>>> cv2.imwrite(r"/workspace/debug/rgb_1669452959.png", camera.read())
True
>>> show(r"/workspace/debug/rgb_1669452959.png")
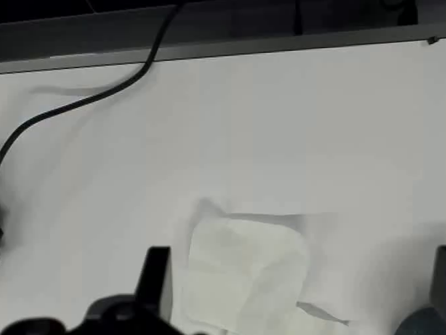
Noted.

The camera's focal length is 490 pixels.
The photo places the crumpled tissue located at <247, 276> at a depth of 487 millimeters.
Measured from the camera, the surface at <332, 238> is 479 millimeters away.
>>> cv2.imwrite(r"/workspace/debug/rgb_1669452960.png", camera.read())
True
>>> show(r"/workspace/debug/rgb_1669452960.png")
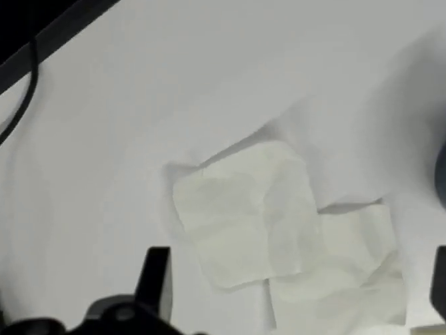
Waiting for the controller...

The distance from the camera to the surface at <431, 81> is 411 millimeters.
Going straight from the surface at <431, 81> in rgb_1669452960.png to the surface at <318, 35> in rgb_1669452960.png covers 99 millimeters.
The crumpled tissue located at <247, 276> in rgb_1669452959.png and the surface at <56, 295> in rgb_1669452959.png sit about 209 millimeters from each other.
